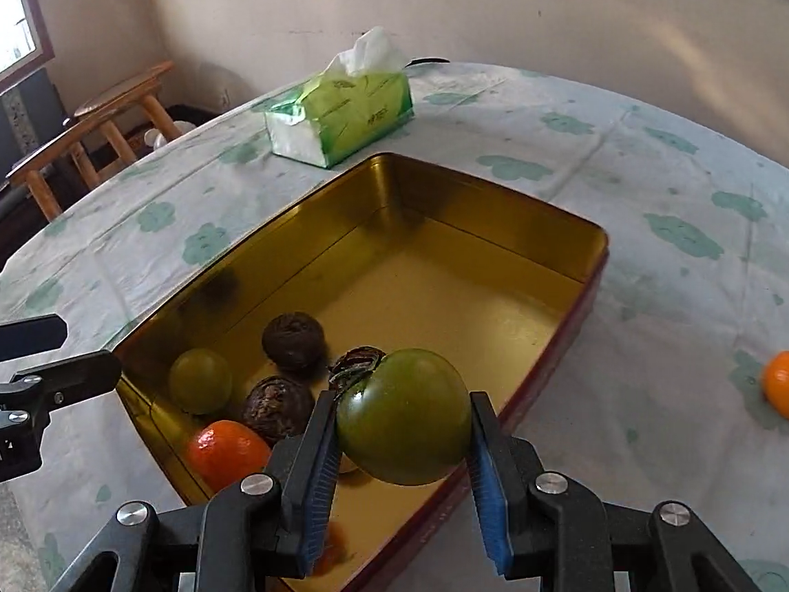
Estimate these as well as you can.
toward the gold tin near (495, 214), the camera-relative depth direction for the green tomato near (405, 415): farther
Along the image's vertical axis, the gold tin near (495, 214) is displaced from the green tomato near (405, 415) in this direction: up.
